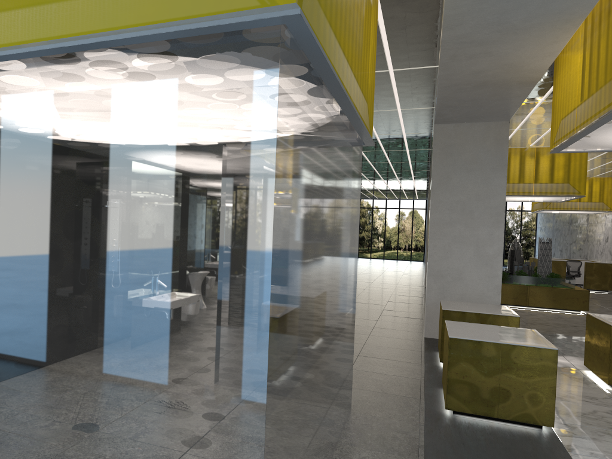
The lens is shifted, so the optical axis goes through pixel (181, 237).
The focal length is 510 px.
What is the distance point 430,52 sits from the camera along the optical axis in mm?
9273

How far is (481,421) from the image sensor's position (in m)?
7.16

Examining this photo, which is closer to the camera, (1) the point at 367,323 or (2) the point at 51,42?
(2) the point at 51,42

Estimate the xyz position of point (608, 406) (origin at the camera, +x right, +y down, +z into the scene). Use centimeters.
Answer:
(672, 266, 805)

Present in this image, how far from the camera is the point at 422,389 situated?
8.54 metres

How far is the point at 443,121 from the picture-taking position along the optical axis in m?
12.4

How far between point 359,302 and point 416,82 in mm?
9776

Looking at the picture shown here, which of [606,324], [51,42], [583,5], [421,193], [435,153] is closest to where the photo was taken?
[51,42]

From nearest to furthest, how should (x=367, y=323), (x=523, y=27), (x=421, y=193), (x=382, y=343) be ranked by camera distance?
(x=523, y=27)
(x=382, y=343)
(x=367, y=323)
(x=421, y=193)

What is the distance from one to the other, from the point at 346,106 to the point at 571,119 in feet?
16.7

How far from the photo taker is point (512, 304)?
19.0m

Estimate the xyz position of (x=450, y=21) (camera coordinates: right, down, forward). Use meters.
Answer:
(3.48, -2.79, 6.59)

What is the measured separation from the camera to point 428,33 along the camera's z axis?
8395 millimetres

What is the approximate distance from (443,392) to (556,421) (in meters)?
1.44

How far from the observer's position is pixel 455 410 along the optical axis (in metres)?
7.26

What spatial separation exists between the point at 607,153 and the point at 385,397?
17769mm

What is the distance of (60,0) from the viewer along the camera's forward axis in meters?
3.78

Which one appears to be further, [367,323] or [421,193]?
[421,193]

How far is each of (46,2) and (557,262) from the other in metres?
31.2

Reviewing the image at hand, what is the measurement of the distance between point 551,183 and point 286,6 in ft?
64.7

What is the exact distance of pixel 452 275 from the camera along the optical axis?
1263 centimetres

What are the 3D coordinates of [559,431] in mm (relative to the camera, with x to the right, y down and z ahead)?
(5100, 2628, 6913)

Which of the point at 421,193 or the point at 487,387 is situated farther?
the point at 421,193
